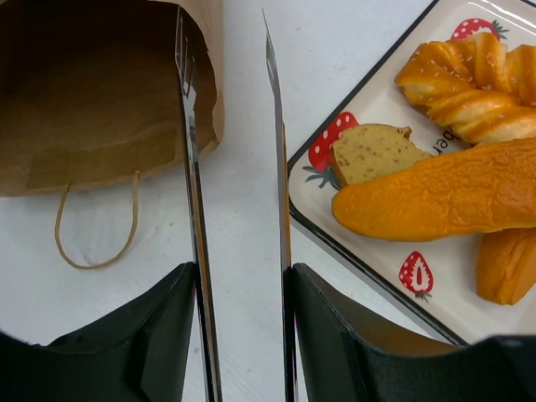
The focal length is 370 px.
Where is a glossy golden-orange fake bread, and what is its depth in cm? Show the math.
Location: (433, 199)
Edges: (431, 157), (441, 238)
Size in the image = sqrt((441 - 431)**2 + (238 - 157)**2) = 82 px
Actual size ~ 6.2 cm
Depth = focal length * actual size / size in the image = 370 * 6.2 / 82 = 28.0 cm
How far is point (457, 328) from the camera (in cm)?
31.4
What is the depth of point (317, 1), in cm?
44.0
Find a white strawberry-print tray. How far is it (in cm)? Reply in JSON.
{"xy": [443, 9], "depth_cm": 40.9}
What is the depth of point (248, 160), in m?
0.384
